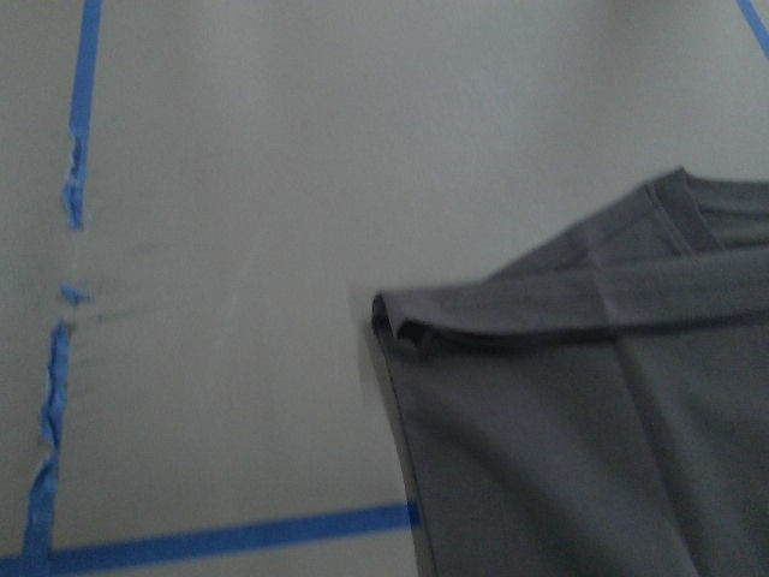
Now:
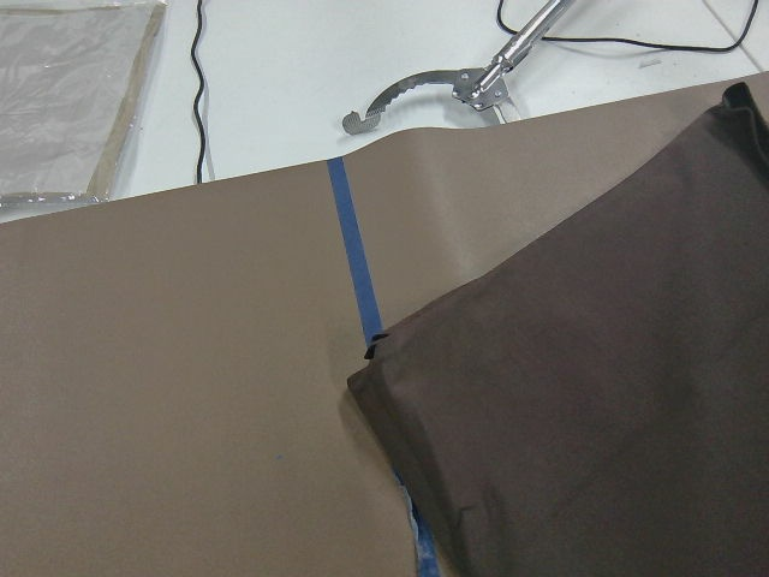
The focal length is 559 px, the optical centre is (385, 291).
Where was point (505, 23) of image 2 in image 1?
out of view
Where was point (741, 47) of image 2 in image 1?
out of view
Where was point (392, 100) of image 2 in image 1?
out of view
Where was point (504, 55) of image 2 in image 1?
out of view
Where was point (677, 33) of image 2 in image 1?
out of view
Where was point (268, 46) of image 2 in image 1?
out of view
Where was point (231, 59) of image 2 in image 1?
out of view
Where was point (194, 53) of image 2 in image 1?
out of view
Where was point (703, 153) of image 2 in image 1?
out of view
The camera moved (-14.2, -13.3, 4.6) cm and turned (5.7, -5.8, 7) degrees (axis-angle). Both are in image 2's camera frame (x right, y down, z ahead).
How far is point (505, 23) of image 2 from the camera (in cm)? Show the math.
In image 1: out of view, so can't triangulate
Estimated depth ≈ 57.1 cm
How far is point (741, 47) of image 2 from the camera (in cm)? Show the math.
In image 1: out of view, so can't triangulate
Estimated depth ≈ 53.6 cm
